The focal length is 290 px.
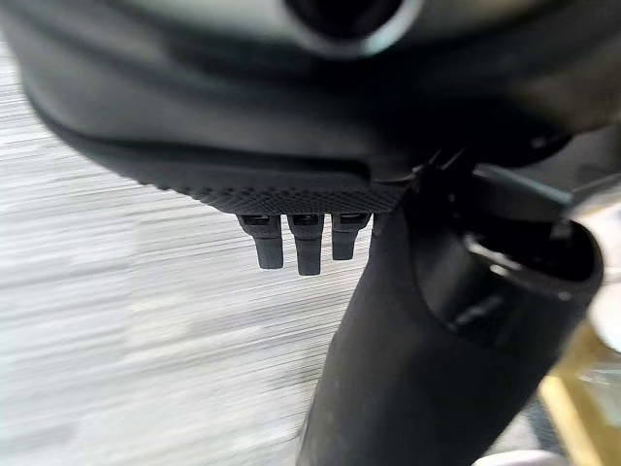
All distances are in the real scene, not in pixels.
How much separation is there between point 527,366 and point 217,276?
0.588 metres

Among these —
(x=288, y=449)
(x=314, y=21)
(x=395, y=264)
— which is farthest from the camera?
(x=288, y=449)

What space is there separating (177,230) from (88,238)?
166 millimetres

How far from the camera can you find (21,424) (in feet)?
1.600

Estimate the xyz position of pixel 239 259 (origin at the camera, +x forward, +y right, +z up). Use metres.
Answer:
(0.598, -0.172, -0.030)

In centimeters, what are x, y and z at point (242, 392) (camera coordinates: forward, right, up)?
(52.9, -14.7, -26.3)

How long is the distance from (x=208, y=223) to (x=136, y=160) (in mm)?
588

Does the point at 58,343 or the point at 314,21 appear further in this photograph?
the point at 58,343

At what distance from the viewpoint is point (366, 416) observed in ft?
0.258

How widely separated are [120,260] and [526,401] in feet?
2.222

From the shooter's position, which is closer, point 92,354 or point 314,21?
point 314,21

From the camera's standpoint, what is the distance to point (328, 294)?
23.39 inches

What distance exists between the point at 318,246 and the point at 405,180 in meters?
0.095

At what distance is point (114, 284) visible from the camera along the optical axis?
564 millimetres

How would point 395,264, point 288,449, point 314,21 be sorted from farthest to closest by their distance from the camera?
point 288,449
point 395,264
point 314,21

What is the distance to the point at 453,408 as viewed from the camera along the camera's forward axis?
62 millimetres

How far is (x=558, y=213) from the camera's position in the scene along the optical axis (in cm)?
5.1

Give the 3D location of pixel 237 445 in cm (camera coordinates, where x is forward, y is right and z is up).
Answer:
(50.5, -14.8, -34.0)

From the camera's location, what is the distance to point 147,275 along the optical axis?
0.574 meters

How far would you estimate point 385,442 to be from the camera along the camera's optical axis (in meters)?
0.080

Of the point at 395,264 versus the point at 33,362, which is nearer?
the point at 395,264

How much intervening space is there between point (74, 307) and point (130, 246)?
0.470 feet

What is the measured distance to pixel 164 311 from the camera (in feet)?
1.830
